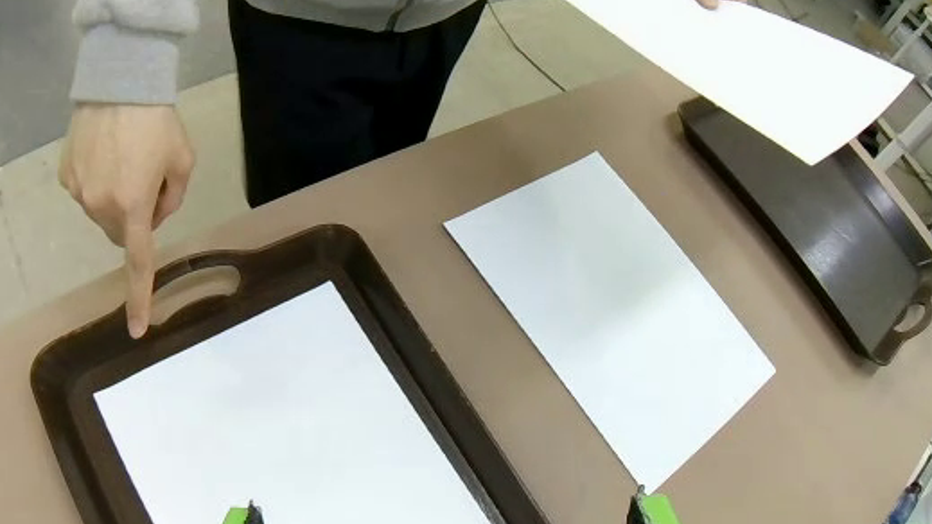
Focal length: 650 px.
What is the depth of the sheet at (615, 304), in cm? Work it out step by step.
Real size ≈ 29.4 cm
Edge pixels: (526, 186), (712, 433)
Size in the image = √((712 − 526)² + (433 − 186)²) = 309 px
Distance from the camera = focal length × real size / size in the image = 650 × 29.4 / 309 = 61.8 cm
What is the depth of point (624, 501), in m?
0.499
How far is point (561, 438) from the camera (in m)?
0.513
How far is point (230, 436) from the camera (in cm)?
45.3
